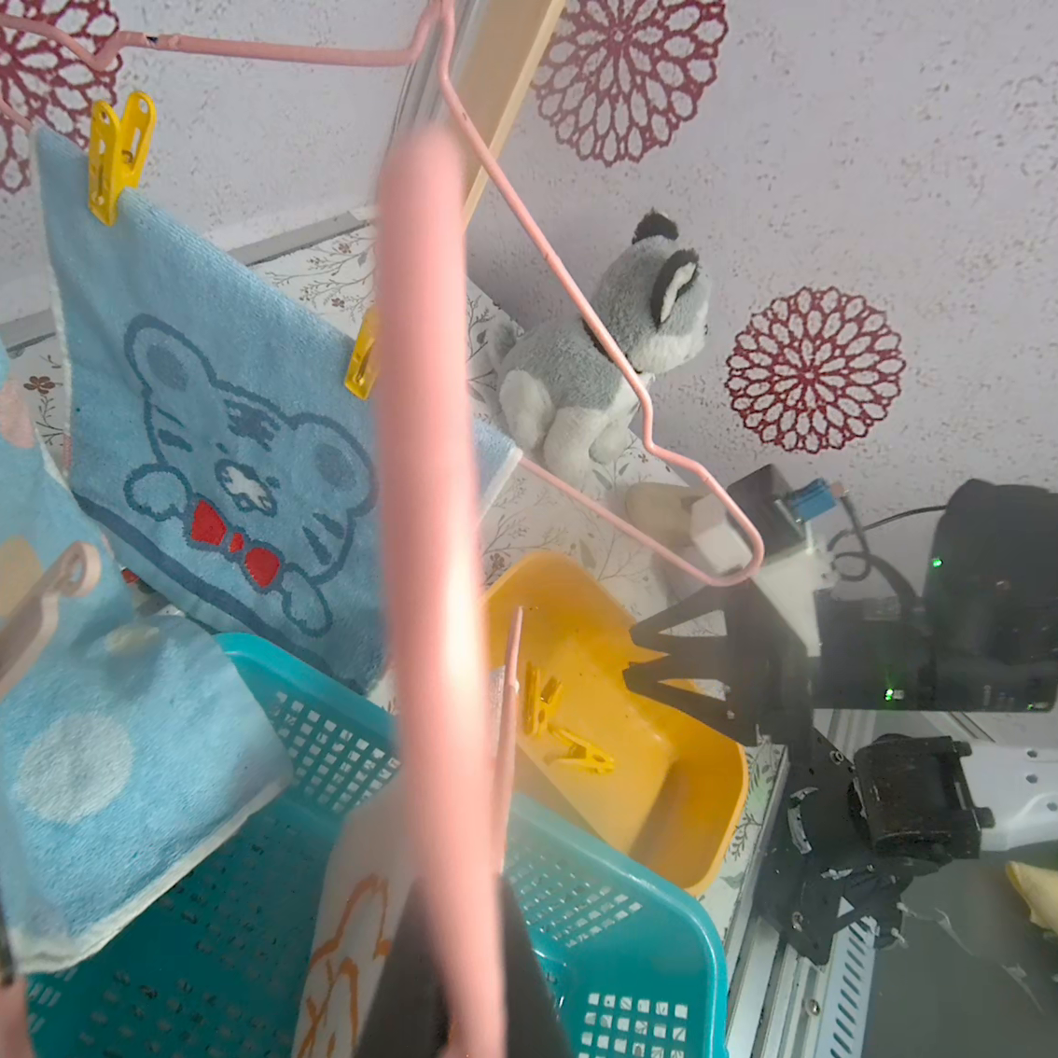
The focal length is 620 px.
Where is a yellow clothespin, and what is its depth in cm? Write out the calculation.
Pixel: (118, 133)
Opposite edges: (113, 224), (124, 111)
Apparent span = sqrt((124 - 113)^2 + (224 - 111)^2) = 114 px
Actual span ≈ 4.7 cm
Depth = focal length * actual span / apparent span = 620 * 4.7 / 114 = 25.6 cm
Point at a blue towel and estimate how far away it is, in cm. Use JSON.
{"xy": [130, 752], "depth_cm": 28.1}
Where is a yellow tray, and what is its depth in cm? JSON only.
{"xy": [664, 806], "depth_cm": 50.2}
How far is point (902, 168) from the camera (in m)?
0.547
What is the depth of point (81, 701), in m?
0.290
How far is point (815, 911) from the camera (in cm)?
49.5
